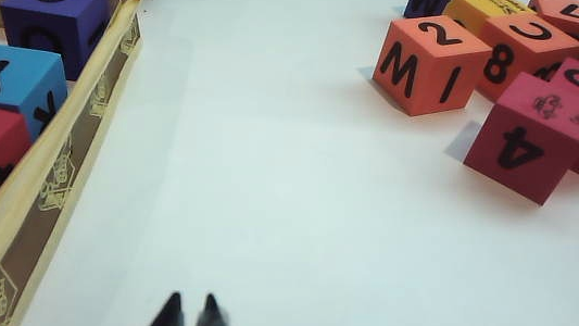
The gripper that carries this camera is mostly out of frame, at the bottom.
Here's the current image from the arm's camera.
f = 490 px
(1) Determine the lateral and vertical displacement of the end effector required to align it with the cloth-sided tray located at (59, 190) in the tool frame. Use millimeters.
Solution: left 82 millimeters / down 72 millimeters
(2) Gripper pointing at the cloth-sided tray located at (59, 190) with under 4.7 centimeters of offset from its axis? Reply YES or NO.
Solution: NO
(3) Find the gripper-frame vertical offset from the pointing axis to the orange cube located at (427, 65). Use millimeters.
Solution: down 51 millimeters
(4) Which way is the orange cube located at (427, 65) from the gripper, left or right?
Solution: right
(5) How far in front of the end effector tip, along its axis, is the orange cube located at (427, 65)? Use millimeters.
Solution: 241 millimeters
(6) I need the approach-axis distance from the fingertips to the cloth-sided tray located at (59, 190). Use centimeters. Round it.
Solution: 13 centimeters
